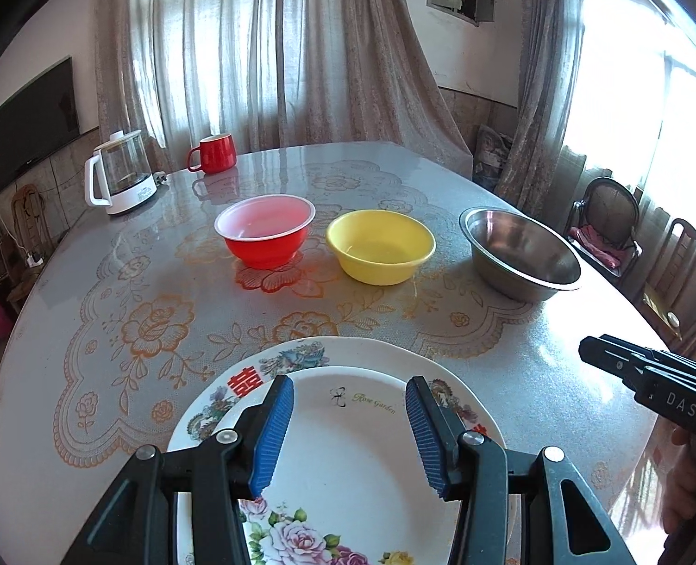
How big is the depth gap between point column 513, row 264 and point column 323, row 487? Answer in a sentence.
=> Seen from the camera, point column 513, row 264 lies further off than point column 323, row 487 by about 19.9cm.
From this vantage point, how far off is the yellow bowl? Answer in a sentence.
=> The camera sees the yellow bowl at a depth of 34.5cm.
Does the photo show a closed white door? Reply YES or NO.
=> NO
Out of point column 452, row 322 and the larger decorated plate at column 314, row 354, which one is the farther away? Answer in a sentence.
=> For point column 452, row 322 versus the larger decorated plate at column 314, row 354, the deeper object is point column 452, row 322.
Which is farther from the spot the photo was taken from, point column 522, row 419 or point column 399, row 282? Answer in a sentence.
=> Between point column 399, row 282 and point column 522, row 419, the one that lies farther from the camera is point column 399, row 282.
